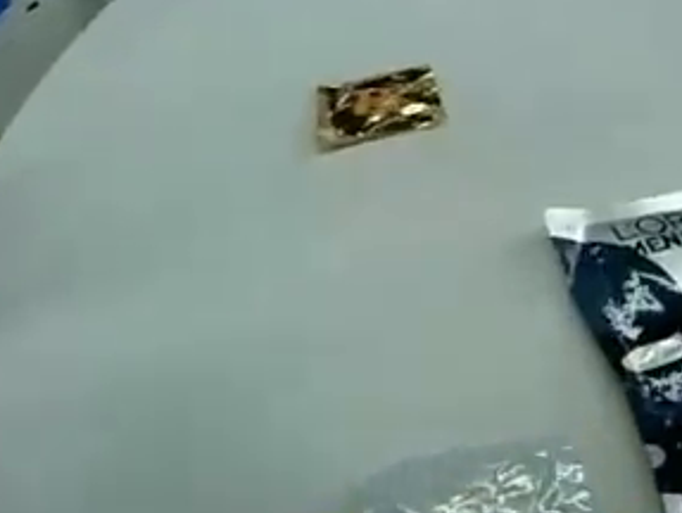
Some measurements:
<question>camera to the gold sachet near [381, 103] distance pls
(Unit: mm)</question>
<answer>256</answer>
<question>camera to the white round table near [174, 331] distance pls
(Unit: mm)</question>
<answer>195</answer>
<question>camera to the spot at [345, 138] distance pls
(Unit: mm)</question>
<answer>243</answer>
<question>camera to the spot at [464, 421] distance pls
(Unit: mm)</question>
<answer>139</answer>
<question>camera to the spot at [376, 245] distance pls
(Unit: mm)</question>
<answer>192</answer>
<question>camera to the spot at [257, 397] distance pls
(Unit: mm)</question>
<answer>165</answer>
